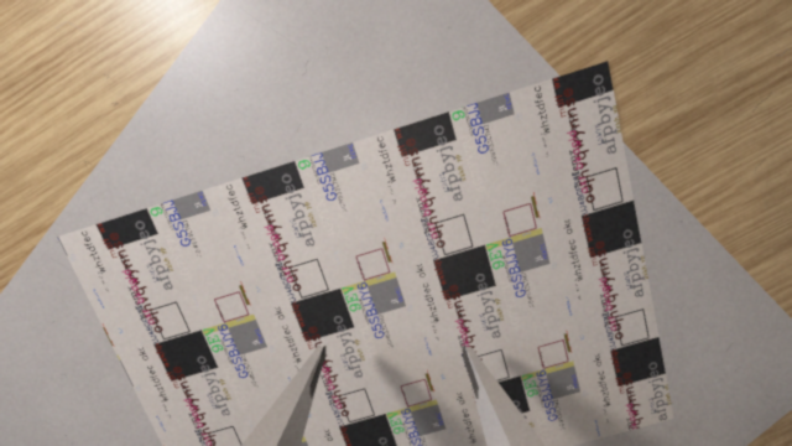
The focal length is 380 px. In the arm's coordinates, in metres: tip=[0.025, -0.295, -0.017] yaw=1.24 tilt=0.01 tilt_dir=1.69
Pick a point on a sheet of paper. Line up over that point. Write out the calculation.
Sheet of paper: at (397, 283)
Going straight down, the gripper lands at: (394, 319)
Offset right in the image ≈ 0.001 m
Offset up in the image ≈ 0.022 m
Image right, in the arm's axes = (cos(yaw), sin(yaw)) = (cos(1.24), sin(1.24)) = (0.325, 0.946)
Image up, in the arm's axes = (-sin(yaw), cos(yaw)) = (-0.946, 0.325)
Move = offset right × image right + offset up × image up = 0.001 × (0.325, 0.946) + 0.022 × (-0.946, 0.325) = (-0.020, 0.008) m
Target = tip + move = (0.025, -0.295) + (-0.020, 0.008) = (0.005, -0.287) m
Distance to move = √((-0.020)² + 0.008²) = 0.022 m
Lined up already (within 0.02 m)? 0.022 ≥ 0.02, so no
